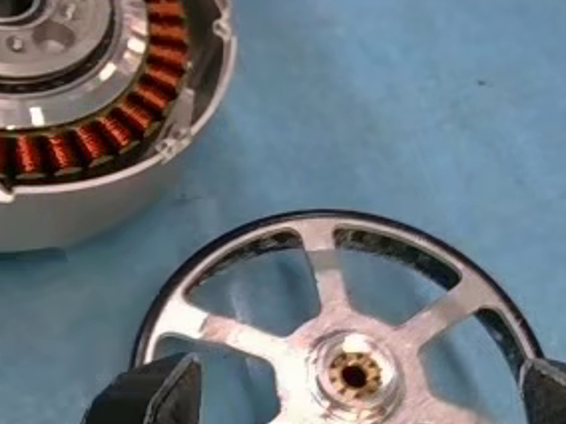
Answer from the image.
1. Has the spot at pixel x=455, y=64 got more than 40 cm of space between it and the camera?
no
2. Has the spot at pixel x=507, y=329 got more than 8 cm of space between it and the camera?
yes
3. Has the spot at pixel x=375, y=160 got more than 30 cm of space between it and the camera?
no
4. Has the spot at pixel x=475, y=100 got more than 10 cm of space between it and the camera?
yes
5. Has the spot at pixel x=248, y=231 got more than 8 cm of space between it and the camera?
yes
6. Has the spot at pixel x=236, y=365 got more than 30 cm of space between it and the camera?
no
